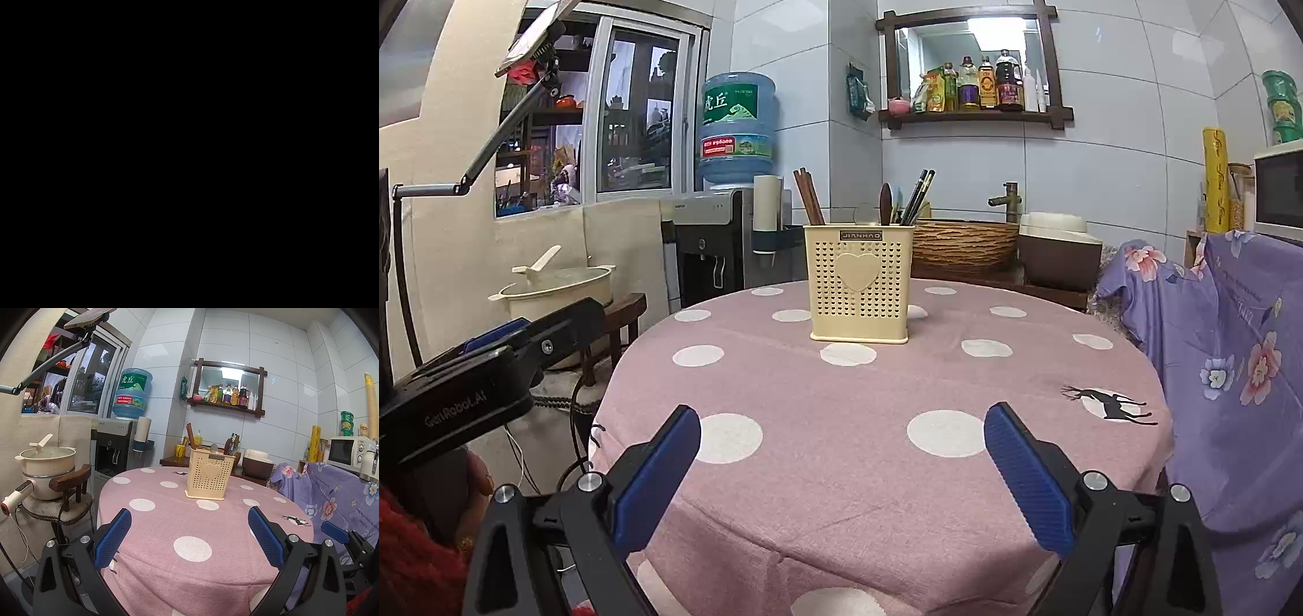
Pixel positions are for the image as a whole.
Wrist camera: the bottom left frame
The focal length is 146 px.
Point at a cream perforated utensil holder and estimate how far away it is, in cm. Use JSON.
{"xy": [208, 473], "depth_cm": 45.4}
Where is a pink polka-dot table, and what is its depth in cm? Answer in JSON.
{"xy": [180, 527], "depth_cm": 29.5}
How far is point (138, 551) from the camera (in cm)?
20.0
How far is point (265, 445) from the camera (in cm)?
130.2
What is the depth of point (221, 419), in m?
1.36
